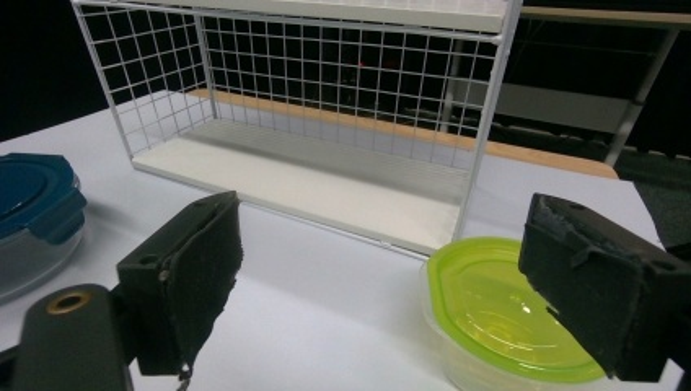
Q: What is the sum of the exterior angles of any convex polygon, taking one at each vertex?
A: The exterior angles of any convex polygon sum to 360 degrees.
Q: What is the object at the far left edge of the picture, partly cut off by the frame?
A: A clear container with a blue lid
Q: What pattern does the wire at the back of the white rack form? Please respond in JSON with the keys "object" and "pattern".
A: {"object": "white rack", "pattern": "grid"}
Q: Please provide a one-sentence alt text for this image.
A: A robot gripper is positioned over a white table holding two lidded containers and a white wire-mesh shelf.
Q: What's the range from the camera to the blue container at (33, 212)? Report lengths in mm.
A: Somewhere near 258 millimetres.
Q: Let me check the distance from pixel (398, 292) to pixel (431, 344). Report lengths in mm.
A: Roughly 50 millimetres in a straight line.
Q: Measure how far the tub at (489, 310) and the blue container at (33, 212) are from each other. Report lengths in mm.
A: The distance is about 322 millimetres.
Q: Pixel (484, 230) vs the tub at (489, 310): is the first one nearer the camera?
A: No.
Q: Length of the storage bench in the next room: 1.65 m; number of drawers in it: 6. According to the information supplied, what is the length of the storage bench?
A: 1.65 m
